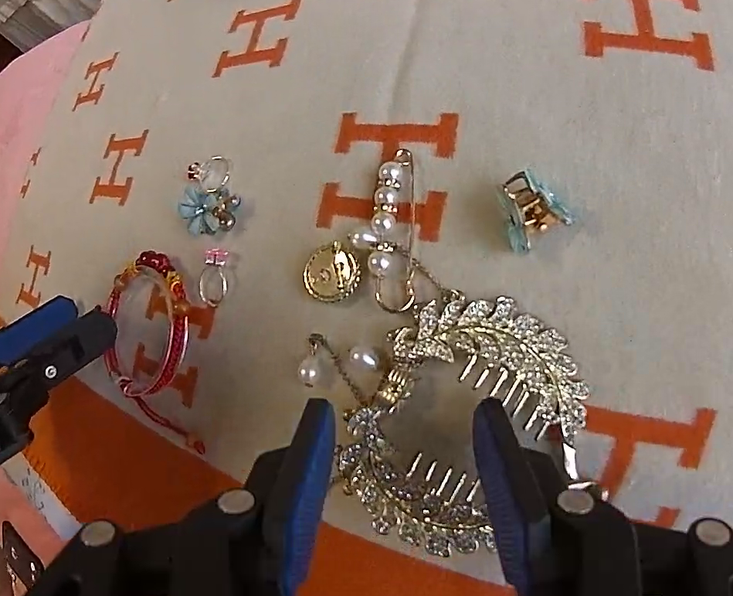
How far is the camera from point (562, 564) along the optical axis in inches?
2.53

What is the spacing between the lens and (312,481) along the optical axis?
90mm

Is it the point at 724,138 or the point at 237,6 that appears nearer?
the point at 724,138

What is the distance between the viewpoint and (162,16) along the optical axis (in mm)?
258

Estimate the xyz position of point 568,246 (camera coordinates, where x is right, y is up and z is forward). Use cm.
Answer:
(5.7, 1.4, 12.5)

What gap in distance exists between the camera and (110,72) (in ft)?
0.90

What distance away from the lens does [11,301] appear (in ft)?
0.95

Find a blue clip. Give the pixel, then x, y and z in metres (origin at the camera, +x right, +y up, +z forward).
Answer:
(529, 212), at (0.044, 0.023, 0.121)

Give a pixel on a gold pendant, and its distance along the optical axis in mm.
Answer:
[330,274], 153 mm

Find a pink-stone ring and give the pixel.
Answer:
[213,277]

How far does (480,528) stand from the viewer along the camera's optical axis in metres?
0.12

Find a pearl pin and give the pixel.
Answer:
[385, 219]

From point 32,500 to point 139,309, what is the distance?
185mm

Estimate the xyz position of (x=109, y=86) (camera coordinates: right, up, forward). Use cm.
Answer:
(-18.2, 14.4, 26.9)

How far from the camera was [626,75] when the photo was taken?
12.3 cm

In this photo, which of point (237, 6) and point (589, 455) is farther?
point (237, 6)

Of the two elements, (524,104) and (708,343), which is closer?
(708,343)

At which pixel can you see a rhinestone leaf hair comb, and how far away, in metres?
(479, 366), 0.129 metres

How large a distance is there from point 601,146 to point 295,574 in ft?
0.44

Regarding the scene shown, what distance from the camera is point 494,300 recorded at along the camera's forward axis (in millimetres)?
132

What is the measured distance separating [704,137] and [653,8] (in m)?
0.06

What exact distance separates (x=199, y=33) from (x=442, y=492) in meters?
0.26
